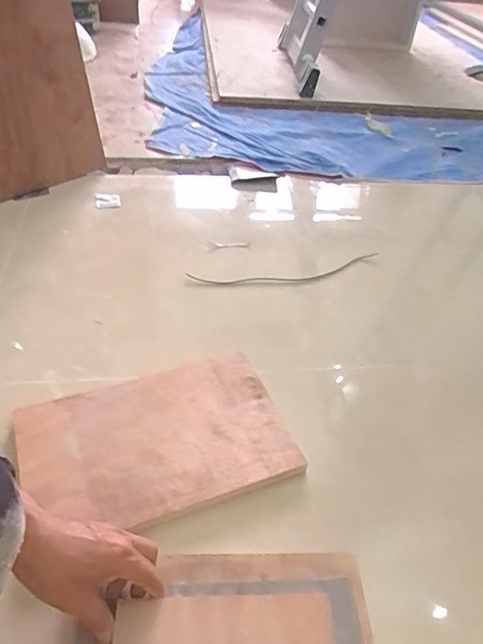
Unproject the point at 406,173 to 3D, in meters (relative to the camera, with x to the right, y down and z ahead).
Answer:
(0.445, -0.402, 1.301)

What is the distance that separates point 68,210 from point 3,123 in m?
0.205

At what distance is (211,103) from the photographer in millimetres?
1445

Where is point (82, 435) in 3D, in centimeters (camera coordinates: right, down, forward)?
(-20.3, 14.5, 61.2)

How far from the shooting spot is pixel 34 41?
92.8 cm

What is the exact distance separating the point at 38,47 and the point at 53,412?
740 mm

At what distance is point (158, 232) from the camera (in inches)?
39.22

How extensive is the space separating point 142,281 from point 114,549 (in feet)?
1.740

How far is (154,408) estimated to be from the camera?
64.6 centimetres

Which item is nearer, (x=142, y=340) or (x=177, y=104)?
(x=142, y=340)

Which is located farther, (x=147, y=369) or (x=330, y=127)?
(x=330, y=127)

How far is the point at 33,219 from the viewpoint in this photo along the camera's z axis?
0.968 meters

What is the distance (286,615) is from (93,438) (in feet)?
1.002

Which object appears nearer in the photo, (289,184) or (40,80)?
(40,80)

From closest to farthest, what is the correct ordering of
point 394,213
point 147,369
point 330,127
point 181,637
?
point 181,637 → point 147,369 → point 394,213 → point 330,127

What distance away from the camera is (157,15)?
230.2cm

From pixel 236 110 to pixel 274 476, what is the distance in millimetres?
1179

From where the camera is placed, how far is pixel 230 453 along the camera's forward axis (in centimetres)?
60.7

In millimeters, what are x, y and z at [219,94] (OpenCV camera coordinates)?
(-68, -700, 1479)

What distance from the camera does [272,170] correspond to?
118.0 cm

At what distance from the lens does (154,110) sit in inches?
54.55

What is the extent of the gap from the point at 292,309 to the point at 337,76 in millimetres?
1151

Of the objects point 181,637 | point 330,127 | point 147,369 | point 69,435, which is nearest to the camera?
point 181,637
